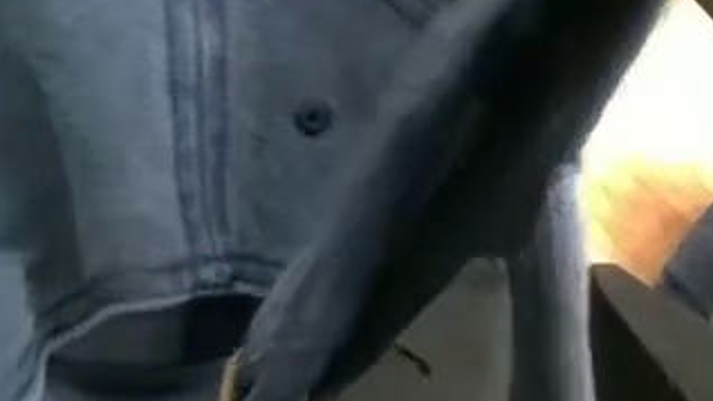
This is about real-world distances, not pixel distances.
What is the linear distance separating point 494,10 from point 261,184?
61 millimetres

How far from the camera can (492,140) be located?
121 millimetres

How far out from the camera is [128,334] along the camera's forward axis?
0.502 ft

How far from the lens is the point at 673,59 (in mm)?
246

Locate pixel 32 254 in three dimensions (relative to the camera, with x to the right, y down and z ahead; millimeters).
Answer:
(-59, 10, 149)

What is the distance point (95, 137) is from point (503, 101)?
7.5 centimetres

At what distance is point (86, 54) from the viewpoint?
140 millimetres

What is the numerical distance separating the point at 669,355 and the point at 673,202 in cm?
19.2

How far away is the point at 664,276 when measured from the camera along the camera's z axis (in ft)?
0.78

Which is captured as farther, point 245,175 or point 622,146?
point 622,146

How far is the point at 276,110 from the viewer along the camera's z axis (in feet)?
0.49

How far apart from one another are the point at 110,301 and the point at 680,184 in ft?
0.63

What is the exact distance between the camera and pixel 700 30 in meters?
0.25

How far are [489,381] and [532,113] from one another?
0.06m

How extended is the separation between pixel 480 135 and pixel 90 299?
7.9cm

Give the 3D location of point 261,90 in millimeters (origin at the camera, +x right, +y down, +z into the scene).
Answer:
(-18, -22, 150)

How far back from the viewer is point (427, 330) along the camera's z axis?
0.08 m

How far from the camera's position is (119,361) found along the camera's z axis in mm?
154

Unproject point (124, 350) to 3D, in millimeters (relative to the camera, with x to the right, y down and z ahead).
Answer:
(-44, 29, 154)
